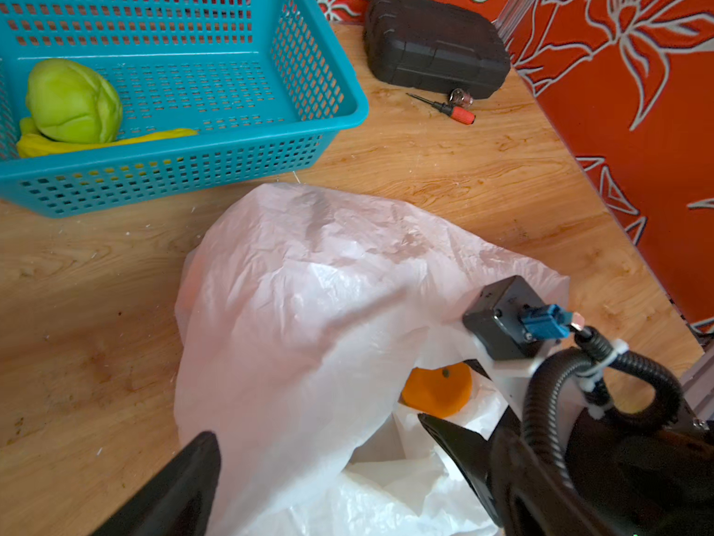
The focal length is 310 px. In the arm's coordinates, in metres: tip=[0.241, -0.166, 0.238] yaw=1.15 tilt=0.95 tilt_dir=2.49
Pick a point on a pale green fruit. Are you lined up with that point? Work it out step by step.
Pale green fruit: pixel (72, 101)
Where the gripper would land if lowered vertically: (277, 438)
Gap right in the image ≈ -0.212 m
Gap up in the image ≈ 0.256 m
Image right, in the arm's axes = (cos(yaw), sin(yaw)) = (cos(1.15), sin(1.15)) = (0.408, 0.913)
Image up, in the arm's axes = (-sin(yaw), cos(yaw)) = (-0.913, 0.408)
Move = gap right * image right + gap up * image up = -0.212 * (0.408, 0.913) + 0.256 * (-0.913, 0.408) = (-0.320, -0.089) m
Goal = tip + move = (0.241, -0.166) + (-0.320, -0.089) = (-0.079, -0.255) m
Length of the move = sqrt((-0.320)^2 + (-0.089)^2) = 0.332 m
Lined up (within 0.02 m)? 0.332 >= 0.02, so no
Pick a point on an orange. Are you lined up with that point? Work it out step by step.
Orange: pixel (437, 390)
Where the gripper would land if lowered vertically: (277, 438)
Gap right in the image ≈ 0.148 m
Gap up in the image ≈ 0.038 m
Image right, in the arm's axes = (cos(yaw), sin(yaw)) = (cos(1.15), sin(1.15)) = (0.408, 0.913)
Image up, in the arm's axes = (-sin(yaw), cos(yaw)) = (-0.913, 0.408)
Move = gap right * image right + gap up * image up = 0.148 * (0.408, 0.913) + 0.038 * (-0.913, 0.408) = (0.026, 0.151) m
Goal = tip + move = (0.241, -0.166) + (0.026, 0.151) = (0.267, -0.015) m
Length of the move = sqrt(0.026^2 + 0.151^2) = 0.153 m
Lined up (within 0.02 m)? 0.153 >= 0.02, so no
